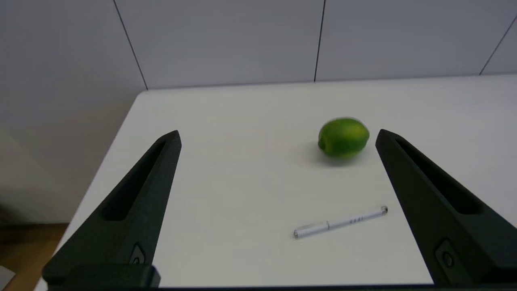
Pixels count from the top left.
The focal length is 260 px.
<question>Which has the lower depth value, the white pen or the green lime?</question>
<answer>the white pen</answer>
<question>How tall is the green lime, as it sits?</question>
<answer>65 mm</answer>
